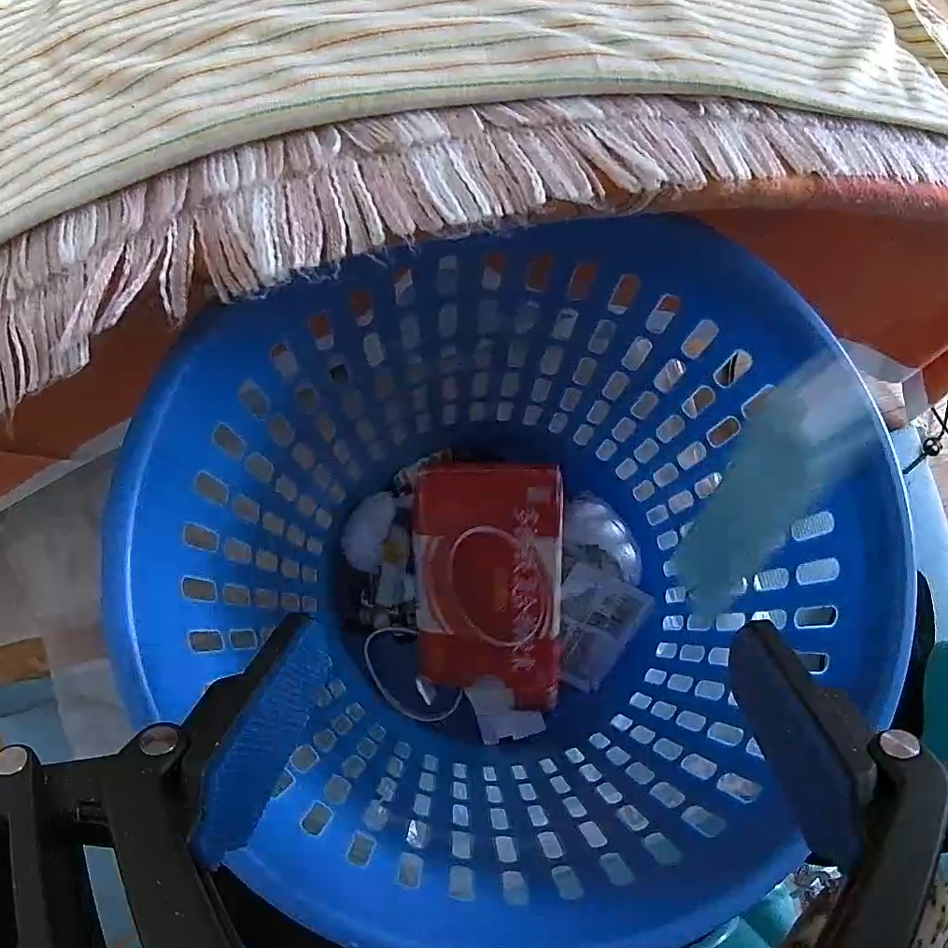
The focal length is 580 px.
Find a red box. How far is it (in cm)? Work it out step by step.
Location: (490, 583)
Opposite edges: (415, 586), (561, 588)
Apparent size = sqrt((561 - 415)**2 + (588 - 586)**2) = 146 px
Actual size ~ 7.0 cm
Distance from the camera = focal length * actual size / apparent size = 580 * 7.0 / 146 = 27.8 cm
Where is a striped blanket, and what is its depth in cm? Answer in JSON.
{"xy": [372, 21], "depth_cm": 11.2}
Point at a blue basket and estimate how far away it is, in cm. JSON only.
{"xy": [512, 898], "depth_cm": 15.0}
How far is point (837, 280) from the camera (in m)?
0.256
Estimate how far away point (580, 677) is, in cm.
35.4
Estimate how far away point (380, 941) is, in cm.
11.1
